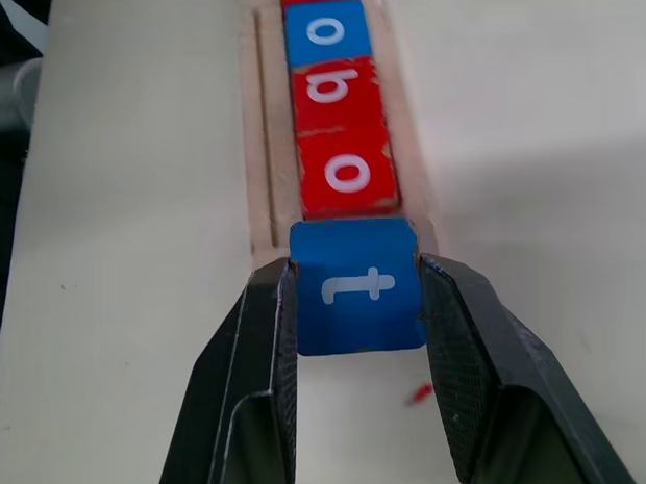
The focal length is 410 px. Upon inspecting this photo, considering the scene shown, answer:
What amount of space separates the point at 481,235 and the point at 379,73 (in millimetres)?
73

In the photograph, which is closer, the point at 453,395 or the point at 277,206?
the point at 453,395

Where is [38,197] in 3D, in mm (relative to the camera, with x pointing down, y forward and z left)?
(-17, 155, 109)

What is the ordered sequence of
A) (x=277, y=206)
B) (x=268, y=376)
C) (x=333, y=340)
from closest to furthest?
(x=268, y=376) < (x=333, y=340) < (x=277, y=206)

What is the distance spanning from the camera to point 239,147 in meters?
0.152

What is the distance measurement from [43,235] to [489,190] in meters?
0.162

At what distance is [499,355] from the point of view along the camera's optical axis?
0.061 m

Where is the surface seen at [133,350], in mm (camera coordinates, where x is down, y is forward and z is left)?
(35, 131, 61)

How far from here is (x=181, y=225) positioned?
0.144 metres

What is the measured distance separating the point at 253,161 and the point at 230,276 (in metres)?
0.042

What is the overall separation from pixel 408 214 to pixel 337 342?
55 mm

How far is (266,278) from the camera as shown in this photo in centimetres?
8.7

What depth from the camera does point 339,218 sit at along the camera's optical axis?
131mm

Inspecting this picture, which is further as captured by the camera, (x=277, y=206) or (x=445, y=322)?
(x=277, y=206)

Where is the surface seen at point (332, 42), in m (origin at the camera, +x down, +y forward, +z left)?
(-0.075, 0.153, -0.004)

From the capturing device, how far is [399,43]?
169 millimetres

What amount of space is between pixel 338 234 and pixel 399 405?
0.138 feet

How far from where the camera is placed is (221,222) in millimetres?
143

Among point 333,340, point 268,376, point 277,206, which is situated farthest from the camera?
point 277,206

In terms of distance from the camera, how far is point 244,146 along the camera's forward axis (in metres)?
0.151

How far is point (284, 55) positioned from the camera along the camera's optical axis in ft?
0.519

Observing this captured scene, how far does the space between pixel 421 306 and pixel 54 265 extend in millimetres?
127

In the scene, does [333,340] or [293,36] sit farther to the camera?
[293,36]
